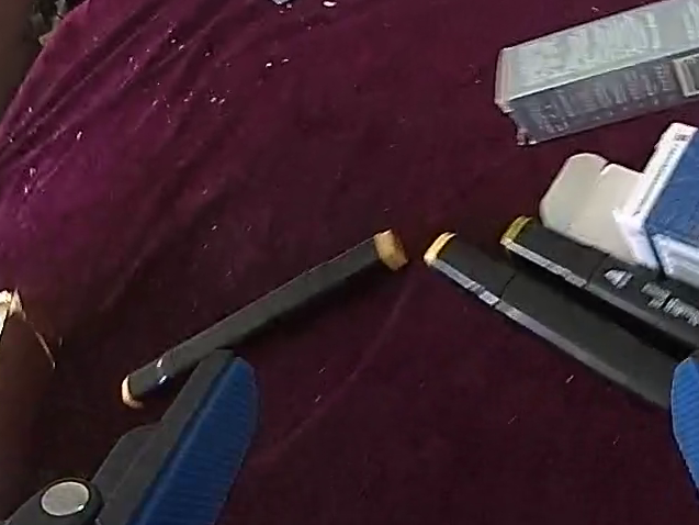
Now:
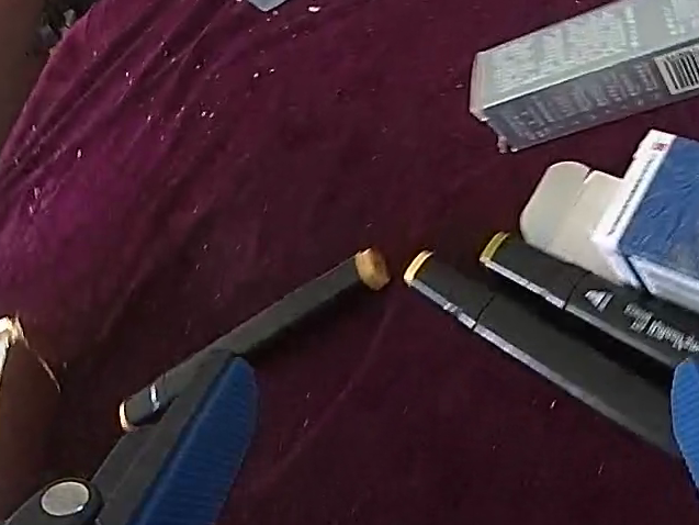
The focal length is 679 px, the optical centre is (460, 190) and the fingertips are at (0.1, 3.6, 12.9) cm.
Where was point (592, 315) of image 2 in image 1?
[610, 294]
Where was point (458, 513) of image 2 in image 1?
[474, 484]
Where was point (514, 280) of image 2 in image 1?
[534, 261]
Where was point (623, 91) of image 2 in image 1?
[642, 90]
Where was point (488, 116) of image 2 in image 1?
[512, 108]
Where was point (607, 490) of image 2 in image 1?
[622, 461]
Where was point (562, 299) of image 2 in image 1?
[583, 278]
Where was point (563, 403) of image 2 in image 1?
[582, 376]
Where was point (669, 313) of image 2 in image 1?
[685, 292]
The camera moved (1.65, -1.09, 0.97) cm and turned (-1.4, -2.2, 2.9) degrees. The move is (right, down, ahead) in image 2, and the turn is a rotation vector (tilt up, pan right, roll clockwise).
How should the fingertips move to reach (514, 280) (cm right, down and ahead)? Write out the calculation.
Match in image 1: (534, 261)
Lens distortion: small
With the camera's turn undone = (534, 261) rotated by (1.4, 2.2, -2.9) degrees = (563, 240)
Disparity in x = 563 - 514 = 49 px
Pixels from centre = 563 - 460 = 103 px
Depth = (focal length · move right - pixels from centre · move ahead) / disparity = (679 · 1.65 - 103 · 0.97) / 49 = (1120.35 - 99.91) / 49 = 1020.44 / 49 = 20.8 cm
Right of the camera = (x - centre x) · depth / focal length = (514 - 460) · 20.8 / 679 = 1.7 cm
Down from the camera = (y - centre y) · depth / focal length = (280 - 190) · 20.8 / 679 = 2.8 cm
Offset = (right, down, depth) - fingertips = (1.7, 2.8, 20.8) - (0.1, 3.6, 12.9) = (1.6, -0.8, 7.9) cm
Would closing now pinch that exact spot? no
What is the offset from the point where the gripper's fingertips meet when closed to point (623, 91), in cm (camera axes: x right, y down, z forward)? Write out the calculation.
Match in image 1: (642, 90)
Lens distortion: small
With the camera's turn undone = (642, 90) rotated by (1.4, 2.2, -2.9) degrees = (665, 62)
Disparity in x = 665 - 623 = 42 px
Pixels from centre = 665 - 460 = 205 px
Depth = (focal length · move right - pixels from centre · move ahead) / disparity = (679 · 1.65 - 205 · 0.97) / 42 = (1120.35 - 198.85) / 42 = 921.5 / 42 = 21.9 cm
Right of the camera ≈ 5.4 cm
Down from the camera ≈ -3.3 cm
Offset = (right, down, depth) - fingertips = (5.4, -3.3, 21.9) - (0.1, 3.6, 12.9) = (5.3, -6.9, 9.0) cm
Would closing now pinch that exact spot? no
